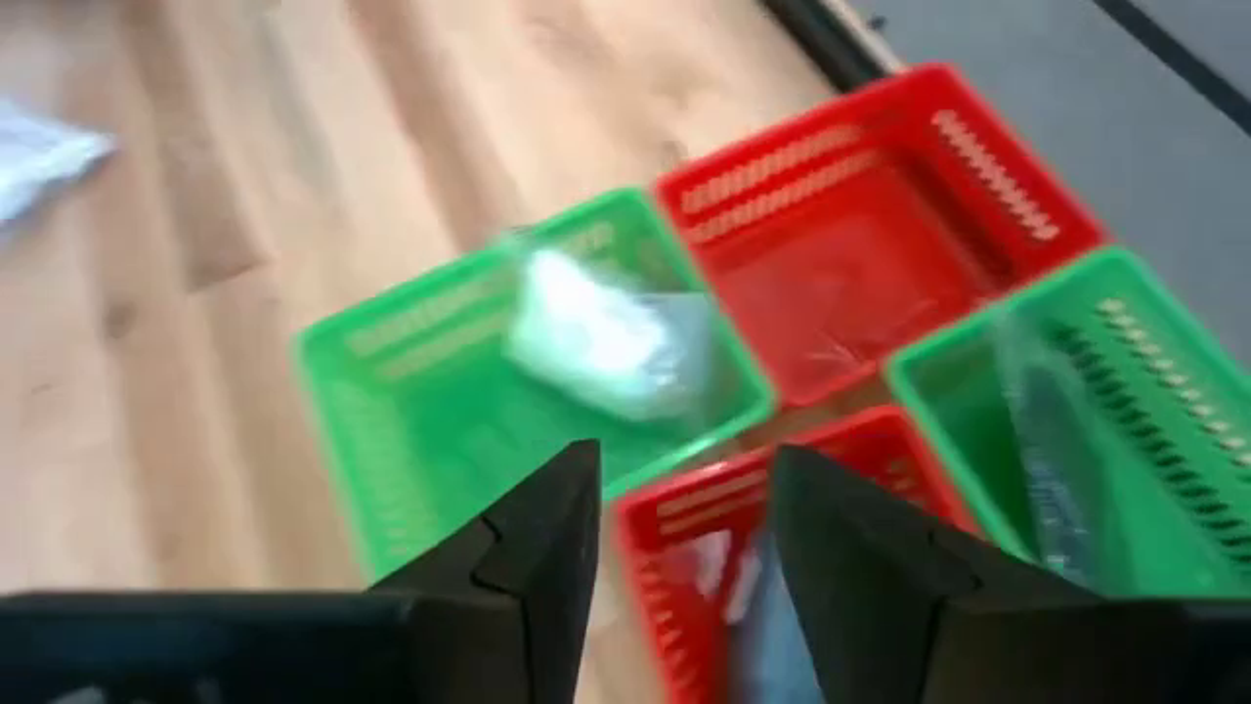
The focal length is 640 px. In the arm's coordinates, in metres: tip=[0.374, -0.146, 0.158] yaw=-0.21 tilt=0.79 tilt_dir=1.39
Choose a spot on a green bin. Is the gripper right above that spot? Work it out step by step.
Green bin: at (444, 423)
Going straight down, the gripper lands at: (667, 563)
Offset right in the image ≈ -0.099 m
Offset up in the image ≈ 0.063 m
Image right, in the arm's axes = (cos(yaw), sin(yaw)) = (cos(-0.21), sin(-0.21)) = (0.978, -0.208)
Image up, in the arm's axes = (-sin(yaw), cos(yaw)) = (0.208, 0.978)
Move = offset right × image right + offset up × image up = -0.099 × (0.978, -0.208) + 0.063 × (0.208, 0.978) = (-0.084, 0.082) m
New position = tip + move = (0.374, -0.146) + (-0.084, 0.082) = (0.290, -0.064) m
Distance to move = √((-0.084)² + 0.082²) = 0.117 m
Lined up (within 0.02 m)? 0.117 ≥ 0.02, so no
